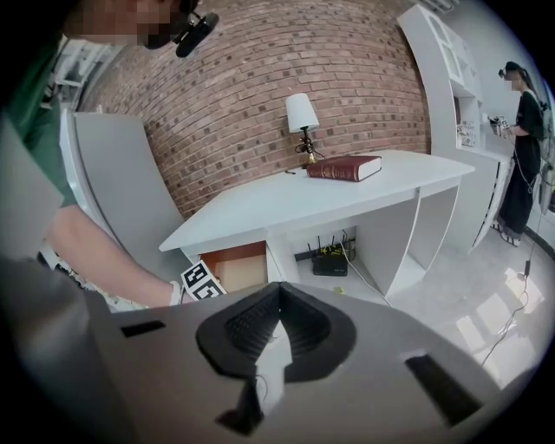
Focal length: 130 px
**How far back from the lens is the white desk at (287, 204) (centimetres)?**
Looks like 33 cm.

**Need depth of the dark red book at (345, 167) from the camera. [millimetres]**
About 331 mm from the camera.

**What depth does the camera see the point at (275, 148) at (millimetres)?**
Around 737 mm.

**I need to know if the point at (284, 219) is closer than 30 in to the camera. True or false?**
true

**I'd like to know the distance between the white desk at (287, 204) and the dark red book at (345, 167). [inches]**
Straight line: 8 in.

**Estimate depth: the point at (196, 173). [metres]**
The depth is 0.78 m.

